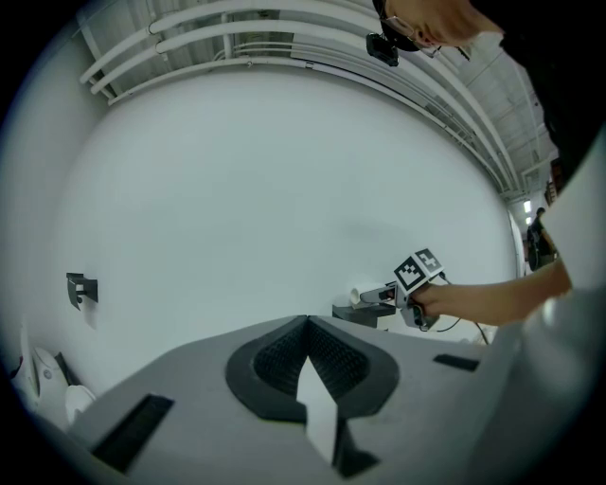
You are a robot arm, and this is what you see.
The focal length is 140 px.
Looking at point [177, 280] and point [387, 241], the one further back is point [387, 241].
Looking at point [232, 273] and point [306, 217], the one further back is point [306, 217].
A string stretched from point [314, 285] to the roll at [354, 296] would measure 11.9 cm.
Measured from the camera, the roll at [354, 296] is 38.3 cm away.
